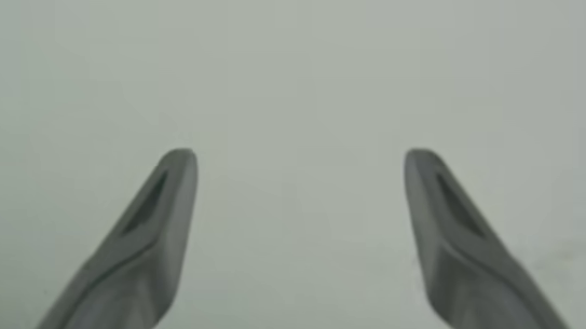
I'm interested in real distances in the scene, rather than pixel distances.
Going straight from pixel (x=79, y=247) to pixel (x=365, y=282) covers 315 mm.
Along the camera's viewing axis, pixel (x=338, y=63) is 526 mm out.
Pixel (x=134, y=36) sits 528 mm from the camera.
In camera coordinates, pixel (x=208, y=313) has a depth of 598 mm.
